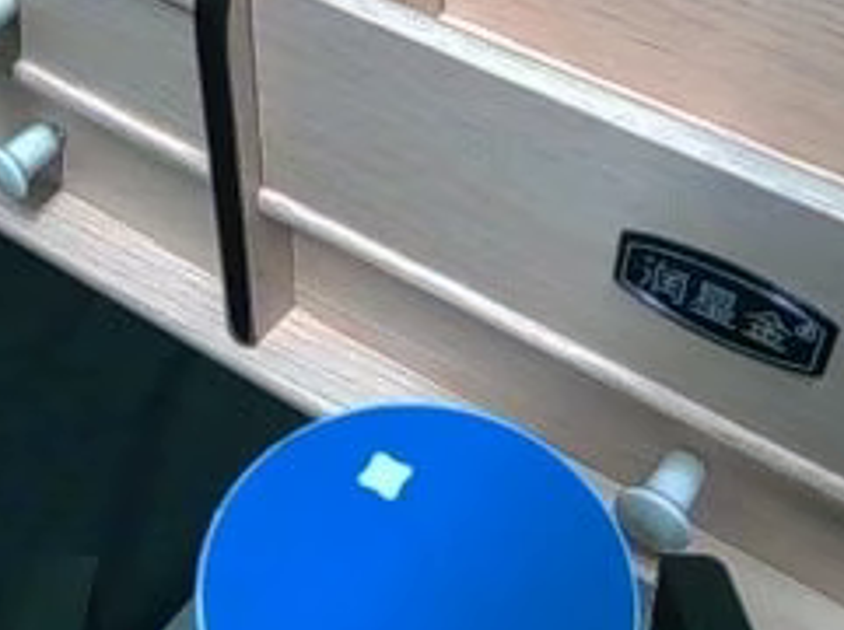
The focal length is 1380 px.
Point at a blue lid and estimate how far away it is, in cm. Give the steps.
Position in the image: (418, 600)
Edge pixels: (197, 605), (639, 605)
Size in the image = 639 - 197 = 442 px
Physical size ~ 5.2 cm
Depth = focal length * physical size / size in the image = 1380 * 5.2 / 442 = 16.2 cm
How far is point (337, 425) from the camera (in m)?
0.18
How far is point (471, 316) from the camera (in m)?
0.22
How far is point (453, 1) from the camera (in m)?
0.26
